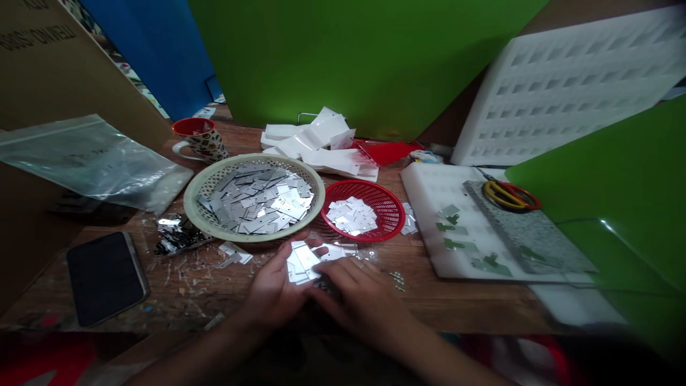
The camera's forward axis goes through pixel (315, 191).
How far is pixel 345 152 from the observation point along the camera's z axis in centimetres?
45.5

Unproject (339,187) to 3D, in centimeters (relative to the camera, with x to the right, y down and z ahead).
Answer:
(5.4, -1.2, 37.4)

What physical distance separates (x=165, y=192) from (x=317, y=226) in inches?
12.83

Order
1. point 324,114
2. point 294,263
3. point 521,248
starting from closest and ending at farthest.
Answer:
point 294,263 < point 521,248 < point 324,114

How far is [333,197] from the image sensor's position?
1.275 ft

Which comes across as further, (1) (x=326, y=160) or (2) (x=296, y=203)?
(1) (x=326, y=160)

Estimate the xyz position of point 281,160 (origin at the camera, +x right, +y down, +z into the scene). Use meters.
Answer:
(-0.071, -0.087, 0.361)

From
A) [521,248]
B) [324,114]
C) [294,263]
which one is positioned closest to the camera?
[294,263]

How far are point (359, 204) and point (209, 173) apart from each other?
12.68 inches

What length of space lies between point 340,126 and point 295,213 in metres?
0.359

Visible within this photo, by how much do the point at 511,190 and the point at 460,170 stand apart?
0.115 meters

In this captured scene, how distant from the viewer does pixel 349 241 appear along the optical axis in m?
0.349

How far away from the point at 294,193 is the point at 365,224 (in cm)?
17.4

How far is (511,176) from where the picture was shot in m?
0.432

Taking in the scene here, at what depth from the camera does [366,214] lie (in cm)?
37.8

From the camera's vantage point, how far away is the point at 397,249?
348mm

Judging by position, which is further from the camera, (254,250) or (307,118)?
(307,118)

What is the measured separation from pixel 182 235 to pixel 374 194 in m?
0.388

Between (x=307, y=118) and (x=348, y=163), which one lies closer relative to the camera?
(x=348, y=163)

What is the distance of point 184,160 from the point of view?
1.433 feet

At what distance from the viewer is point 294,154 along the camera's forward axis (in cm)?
43.5

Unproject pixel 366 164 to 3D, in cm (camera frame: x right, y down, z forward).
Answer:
(13.5, -9.4, 43.7)

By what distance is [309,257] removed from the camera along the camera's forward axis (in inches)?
10.24
